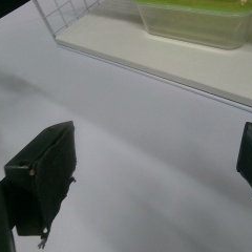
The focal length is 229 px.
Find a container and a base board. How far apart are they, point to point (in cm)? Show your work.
Container: pixel (197, 23), depth ≈ 24.1 cm
Base board: pixel (238, 73), depth ≈ 22.3 cm
Gap across the image ≈ 6.7 cm
Depth gap = 24.1 - 22.3 = 1.8 cm
Distance = sqrt(gap across the image^2 + depth gap^2) = sqrt(6.7^2 + 1.8^2) = 6.9 cm
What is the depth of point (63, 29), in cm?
38.9
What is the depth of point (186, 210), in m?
0.17
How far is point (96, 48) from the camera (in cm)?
30.5
